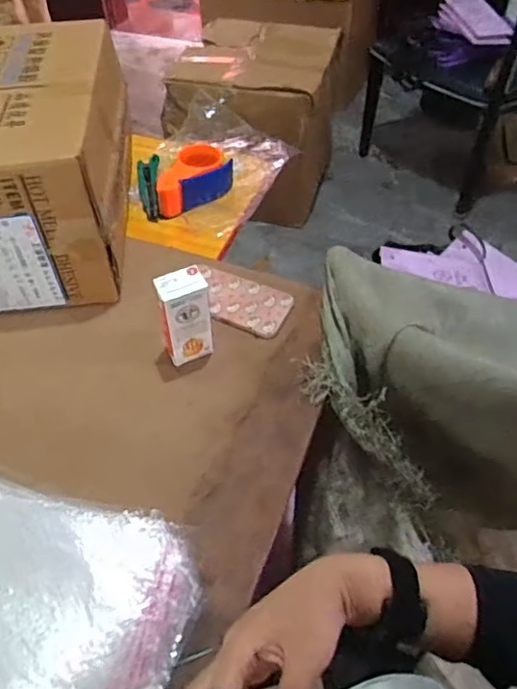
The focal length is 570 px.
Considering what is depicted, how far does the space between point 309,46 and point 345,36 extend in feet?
0.905

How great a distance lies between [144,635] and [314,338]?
0.382 m

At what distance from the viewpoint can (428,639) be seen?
17.19 inches

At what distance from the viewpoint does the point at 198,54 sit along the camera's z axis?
1.600 m

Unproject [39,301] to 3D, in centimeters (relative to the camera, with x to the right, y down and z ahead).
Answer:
(-29.9, -6.0, 77.1)

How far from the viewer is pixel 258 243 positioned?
170.4 centimetres

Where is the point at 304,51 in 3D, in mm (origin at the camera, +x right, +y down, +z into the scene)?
(137, -881, 1657)

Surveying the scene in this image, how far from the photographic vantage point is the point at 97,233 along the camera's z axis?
0.696m

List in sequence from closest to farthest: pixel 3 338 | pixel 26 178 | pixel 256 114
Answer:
pixel 26 178 < pixel 3 338 < pixel 256 114

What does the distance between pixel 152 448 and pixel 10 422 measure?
178 mm

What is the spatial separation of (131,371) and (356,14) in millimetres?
1627

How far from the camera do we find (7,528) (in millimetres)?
550

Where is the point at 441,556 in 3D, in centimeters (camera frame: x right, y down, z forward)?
(24.6, 28.4, 80.3)

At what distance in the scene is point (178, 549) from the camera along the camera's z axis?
21.79 inches

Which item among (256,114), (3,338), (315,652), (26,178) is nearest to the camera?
(315,652)

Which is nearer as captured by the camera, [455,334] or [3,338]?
[455,334]

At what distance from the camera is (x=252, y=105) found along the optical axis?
151.3cm

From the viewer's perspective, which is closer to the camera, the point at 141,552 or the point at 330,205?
the point at 141,552

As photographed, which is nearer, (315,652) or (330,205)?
(315,652)

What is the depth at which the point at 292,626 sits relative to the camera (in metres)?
0.374

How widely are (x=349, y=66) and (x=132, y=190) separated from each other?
1.306m

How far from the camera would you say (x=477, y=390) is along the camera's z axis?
661 mm

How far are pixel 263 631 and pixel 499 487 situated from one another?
666 mm
